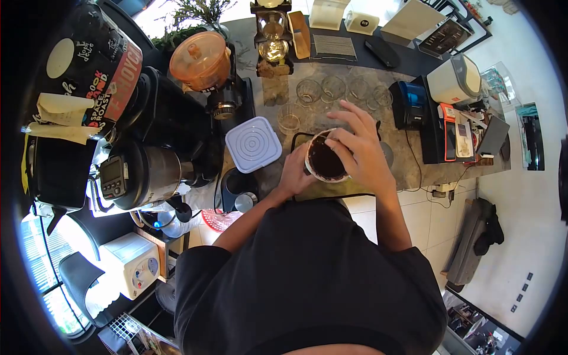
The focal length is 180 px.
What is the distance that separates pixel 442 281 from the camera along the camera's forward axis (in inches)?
70.90

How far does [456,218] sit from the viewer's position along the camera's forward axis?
167.6cm

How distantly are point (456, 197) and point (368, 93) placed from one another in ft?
7.162

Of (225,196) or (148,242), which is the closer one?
(225,196)

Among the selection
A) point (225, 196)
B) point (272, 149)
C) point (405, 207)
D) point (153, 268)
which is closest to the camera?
point (272, 149)

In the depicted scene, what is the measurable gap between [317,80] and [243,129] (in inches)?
14.07

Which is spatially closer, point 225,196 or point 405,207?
point 225,196

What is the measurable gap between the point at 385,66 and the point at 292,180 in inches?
23.82

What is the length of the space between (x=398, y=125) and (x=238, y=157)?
57.2cm

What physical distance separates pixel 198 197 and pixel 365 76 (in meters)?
0.752

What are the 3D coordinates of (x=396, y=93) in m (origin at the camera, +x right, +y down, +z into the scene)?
(0.378, -0.321, 0.558)

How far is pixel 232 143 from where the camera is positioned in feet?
1.240

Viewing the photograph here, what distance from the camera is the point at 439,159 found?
1.736 feet

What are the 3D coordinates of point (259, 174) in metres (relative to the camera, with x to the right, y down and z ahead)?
(-0.113, -0.012, 0.564)

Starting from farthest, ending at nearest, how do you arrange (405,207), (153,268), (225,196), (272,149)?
(405,207)
(153,268)
(225,196)
(272,149)

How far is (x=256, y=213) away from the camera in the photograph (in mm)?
454

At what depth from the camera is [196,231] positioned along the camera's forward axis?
4.710ft

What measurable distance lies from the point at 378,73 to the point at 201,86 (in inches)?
25.62

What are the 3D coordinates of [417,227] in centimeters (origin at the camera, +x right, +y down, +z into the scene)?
(137.5, 54.6, 167.4)

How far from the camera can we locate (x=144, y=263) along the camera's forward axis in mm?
831

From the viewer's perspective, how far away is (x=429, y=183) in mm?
624

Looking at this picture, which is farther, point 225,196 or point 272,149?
point 225,196

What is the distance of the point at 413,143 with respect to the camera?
609 millimetres
